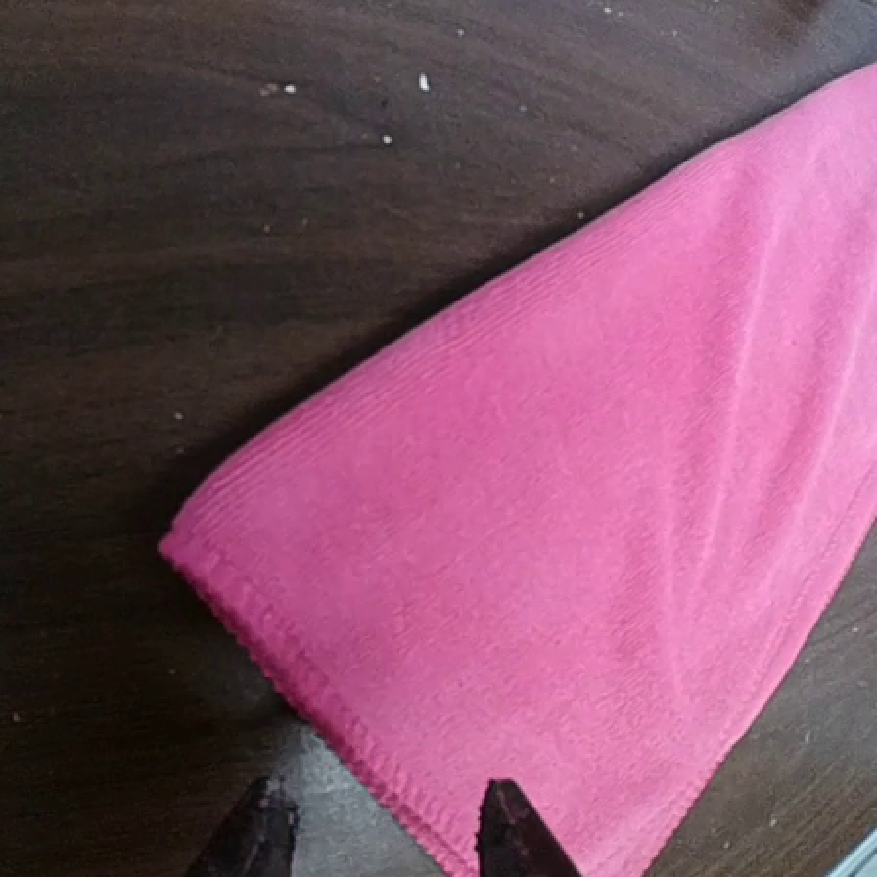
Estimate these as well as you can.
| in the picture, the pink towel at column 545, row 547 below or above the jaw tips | Above. |
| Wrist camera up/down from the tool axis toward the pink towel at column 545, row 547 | Up. |
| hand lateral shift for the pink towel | Right 1.4 inches. |
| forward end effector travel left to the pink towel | 2.3 inches. |
